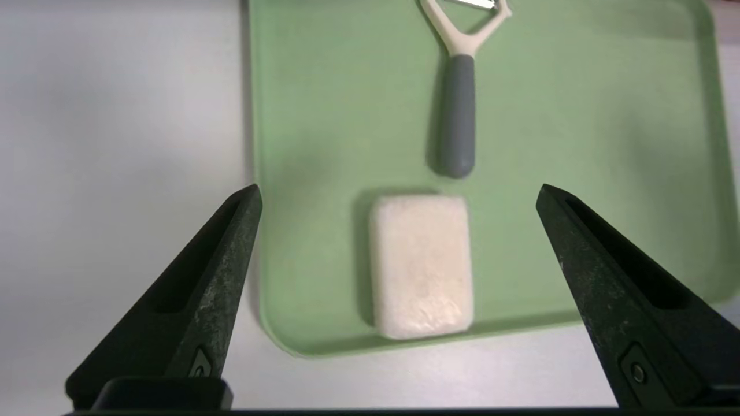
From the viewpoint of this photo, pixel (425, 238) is 0.23 m away.
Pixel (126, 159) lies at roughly 0.22 m from the camera.
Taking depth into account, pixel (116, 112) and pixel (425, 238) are 0.20 m apart.
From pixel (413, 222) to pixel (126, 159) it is 0.18 m.
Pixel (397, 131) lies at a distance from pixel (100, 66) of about 0.19 m.
